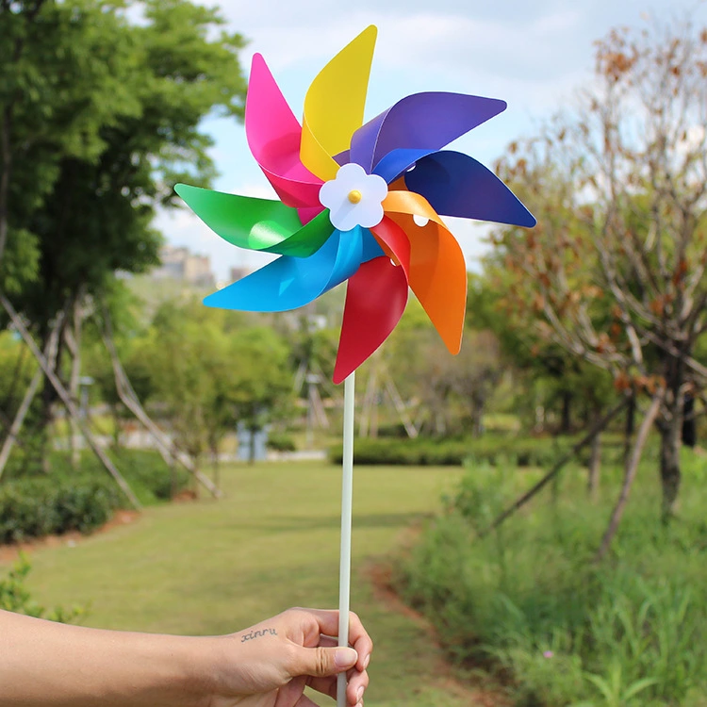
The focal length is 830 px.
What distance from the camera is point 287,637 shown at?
6.89ft

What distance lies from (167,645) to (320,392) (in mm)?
40156

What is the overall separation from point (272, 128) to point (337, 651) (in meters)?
1.43

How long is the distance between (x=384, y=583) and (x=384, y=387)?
88.8 ft

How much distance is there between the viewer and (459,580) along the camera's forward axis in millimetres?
6320

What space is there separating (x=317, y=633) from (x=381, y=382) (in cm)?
3026

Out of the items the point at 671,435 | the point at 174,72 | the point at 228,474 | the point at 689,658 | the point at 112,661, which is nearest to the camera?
the point at 112,661

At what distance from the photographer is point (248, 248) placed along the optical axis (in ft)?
7.35

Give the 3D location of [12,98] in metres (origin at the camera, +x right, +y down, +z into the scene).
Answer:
(-3.95, -2.96, 9.56)

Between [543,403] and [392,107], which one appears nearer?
[392,107]

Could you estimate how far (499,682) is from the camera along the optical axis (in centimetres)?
502

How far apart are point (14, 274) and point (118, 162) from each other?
9.10 feet

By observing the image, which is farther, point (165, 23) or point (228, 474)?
point (228, 474)

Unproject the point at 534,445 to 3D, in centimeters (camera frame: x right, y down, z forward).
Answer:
(482, 246, 2205)

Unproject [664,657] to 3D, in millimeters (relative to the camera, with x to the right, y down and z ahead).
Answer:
(1602, 1567, 4254)

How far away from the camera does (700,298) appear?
20.3ft

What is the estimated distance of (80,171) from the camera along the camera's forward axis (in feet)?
43.9

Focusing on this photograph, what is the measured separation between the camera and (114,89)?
9891 millimetres

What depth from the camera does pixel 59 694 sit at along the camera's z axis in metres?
1.86

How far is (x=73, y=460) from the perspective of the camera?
15.0m

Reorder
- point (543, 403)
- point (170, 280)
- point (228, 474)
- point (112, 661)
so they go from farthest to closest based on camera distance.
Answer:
point (170, 280) → point (543, 403) → point (228, 474) → point (112, 661)

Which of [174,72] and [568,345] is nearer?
[568,345]

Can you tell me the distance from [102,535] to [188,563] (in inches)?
92.9
